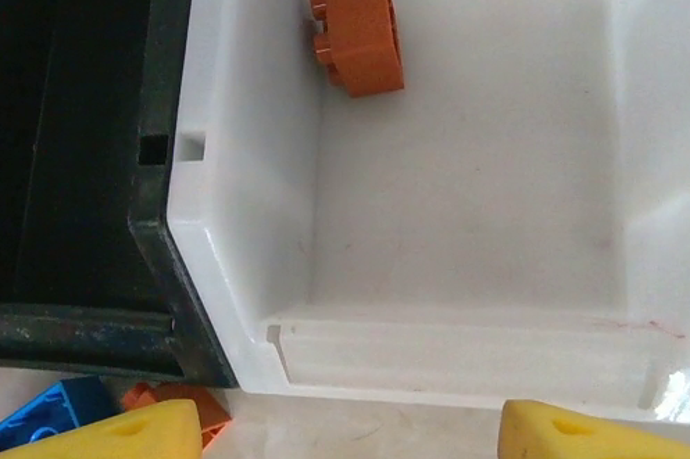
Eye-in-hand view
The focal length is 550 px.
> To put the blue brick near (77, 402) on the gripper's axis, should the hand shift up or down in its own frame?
In gripper coordinates, pointing straight at the blue brick near (77, 402) requires the gripper to move down.
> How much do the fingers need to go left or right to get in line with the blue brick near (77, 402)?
Should be 3.5 in left.
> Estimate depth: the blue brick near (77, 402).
The blue brick near (77, 402) sits about 7.0 in away.
